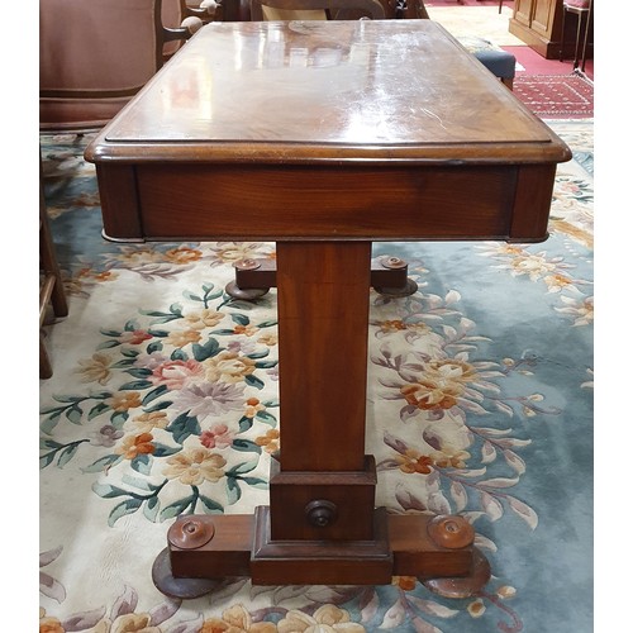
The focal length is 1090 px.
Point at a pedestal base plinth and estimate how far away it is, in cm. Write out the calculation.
Position in the image: (318, 557)
Edge pixels: (156, 560), (480, 555)
Size in pixels = sqrt((480 - 156)^2 + (560 - 555)^2) = 324 px
Actual size ≈ 50.7 cm
Distance from the camera = focal length * actual size / size in pixels = 1090 * 50.7 / 324 = 170.6 cm
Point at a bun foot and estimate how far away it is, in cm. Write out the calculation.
Position in the image: (179, 584)
Edge pixels: (152, 569), (209, 593)
Size in pixels = sqrt((209 - 152)^2 + (593 - 569)^2) = 62 px
Actual size ≈ 9.7 cm
Distance from the camera = focal length * actual size / size in pixels = 1090 * 9.7 / 62 = 170.5 cm
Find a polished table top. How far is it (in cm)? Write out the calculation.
Position in the image: (329, 96)
Edge pixels: (143, 93), (553, 138)
Size in pixels = sqrt((553 - 143)^2 + (138 - 93)^2) = 412 px
Actual size ≈ 59.1 cm
Distance from the camera = focal length * actual size / size in pixels = 1090 * 59.1 / 412 = 156.4 cm
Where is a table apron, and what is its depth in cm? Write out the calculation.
Position in the image: (325, 201)
Edge pixels: (101, 201), (550, 201)
Size in pixels = 550 - 101 = 449 px
Actual size ≈ 57.0 cm
Distance from the camera = focal length * actual size / size in pixels = 1090 * 57.0 / 449 = 138.4 cm
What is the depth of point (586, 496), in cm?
188.9
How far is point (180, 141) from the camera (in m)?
1.373
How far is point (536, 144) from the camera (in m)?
1.359
